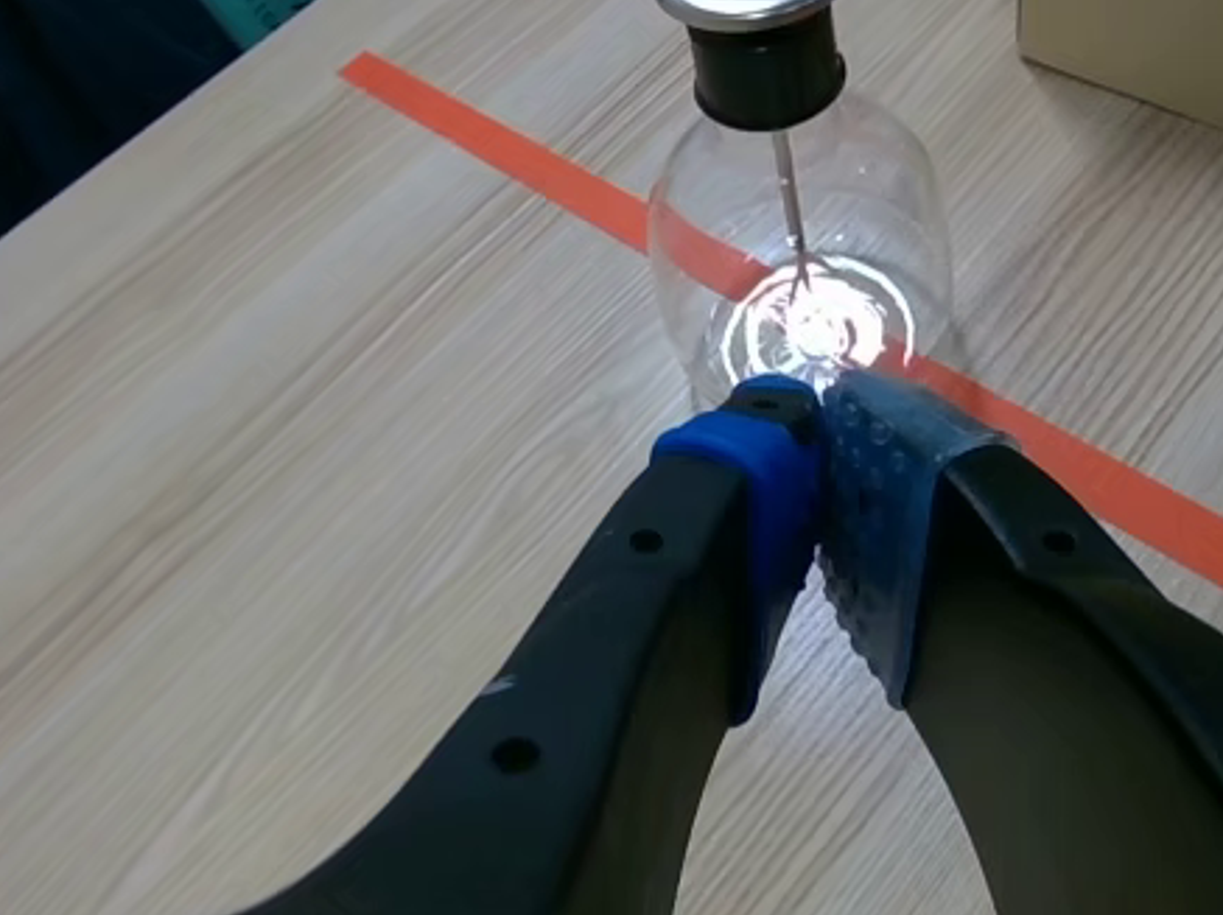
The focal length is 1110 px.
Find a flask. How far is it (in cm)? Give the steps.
Position in the image: (796, 214)
Edges: (667, 164), (905, 127)
Span in the image = √((905 - 667)² + (164 - 127)²) = 241 px
Real span ≈ 6.9 cm
Distance = focal length × real span / span in the image = 1110 × 6.9 / 241 = 31.8 cm
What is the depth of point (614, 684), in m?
0.074
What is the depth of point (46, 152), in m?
0.557
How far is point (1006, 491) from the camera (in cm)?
9.8
